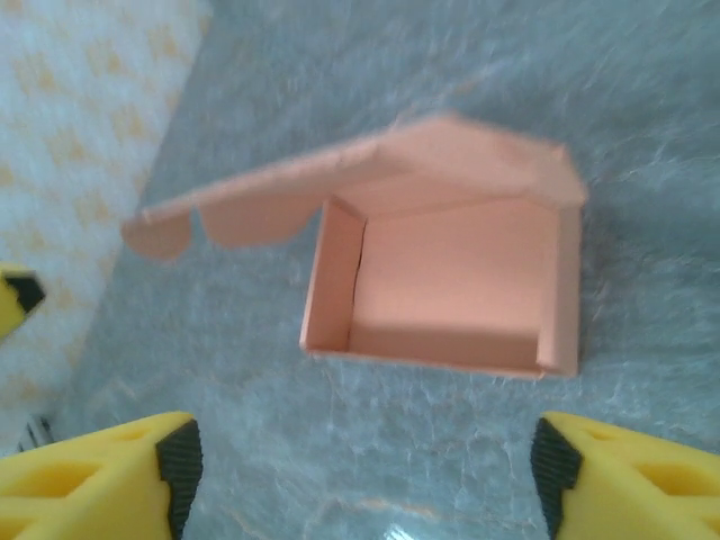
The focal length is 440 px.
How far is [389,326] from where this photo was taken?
11.03 inches

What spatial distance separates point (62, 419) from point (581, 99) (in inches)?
27.33

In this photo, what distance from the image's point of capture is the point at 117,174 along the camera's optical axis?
2.186 feet

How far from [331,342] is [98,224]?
0.54 m

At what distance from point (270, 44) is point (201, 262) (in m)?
0.27

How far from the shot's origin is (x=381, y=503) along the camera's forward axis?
9.82 inches

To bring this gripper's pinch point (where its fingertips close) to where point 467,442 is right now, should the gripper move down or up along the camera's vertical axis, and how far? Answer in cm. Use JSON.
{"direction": "down", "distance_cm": 5.7}

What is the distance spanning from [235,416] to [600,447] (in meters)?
0.33

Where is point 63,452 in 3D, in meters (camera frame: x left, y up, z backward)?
(0.049, -0.030, -0.071)

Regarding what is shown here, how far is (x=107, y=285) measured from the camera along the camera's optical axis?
619 millimetres

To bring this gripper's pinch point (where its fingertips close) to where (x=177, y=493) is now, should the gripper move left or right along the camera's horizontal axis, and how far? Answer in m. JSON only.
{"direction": "left", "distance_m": 0.038}

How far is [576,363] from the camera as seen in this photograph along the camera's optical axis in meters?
0.20

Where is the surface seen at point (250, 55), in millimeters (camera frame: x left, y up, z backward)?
(141, 259, -538)

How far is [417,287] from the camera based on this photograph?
0.903 feet

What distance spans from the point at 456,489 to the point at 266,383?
173 millimetres

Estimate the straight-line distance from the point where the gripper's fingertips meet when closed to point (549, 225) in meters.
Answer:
0.14

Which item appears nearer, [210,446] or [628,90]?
[628,90]

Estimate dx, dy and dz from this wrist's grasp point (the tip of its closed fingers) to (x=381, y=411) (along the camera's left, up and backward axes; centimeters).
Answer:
(-1.0, -5.3, -17.4)

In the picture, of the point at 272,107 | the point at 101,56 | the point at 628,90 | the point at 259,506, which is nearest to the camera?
the point at 628,90

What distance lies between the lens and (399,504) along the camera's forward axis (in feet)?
0.80

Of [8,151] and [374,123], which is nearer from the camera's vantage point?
[374,123]

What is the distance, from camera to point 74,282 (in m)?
0.65

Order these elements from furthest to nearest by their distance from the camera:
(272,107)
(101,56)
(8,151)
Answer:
(101,56) → (8,151) → (272,107)

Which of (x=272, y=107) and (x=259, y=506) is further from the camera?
(x=272, y=107)

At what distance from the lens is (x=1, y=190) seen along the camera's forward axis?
575mm

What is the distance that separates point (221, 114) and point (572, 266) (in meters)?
0.47

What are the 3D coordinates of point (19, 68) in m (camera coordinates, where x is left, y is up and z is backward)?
(0.451, 0.259, -0.570)
